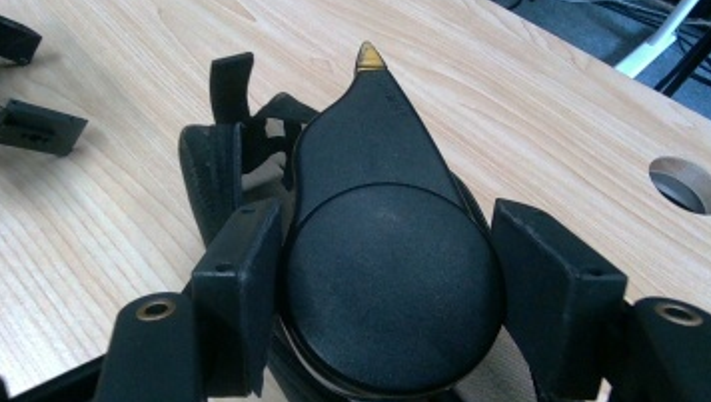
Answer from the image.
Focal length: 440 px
Q1. Find the depth of point (86, 311). Report lengths in mm. Just the number.
A1. 196

Q2. Could you estimate how far point (156, 269) is from the camera, in mm? Just the number.
A2. 213

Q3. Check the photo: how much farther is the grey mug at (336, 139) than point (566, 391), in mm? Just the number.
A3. Not found.

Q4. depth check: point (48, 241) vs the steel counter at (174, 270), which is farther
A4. No steel counter visible.

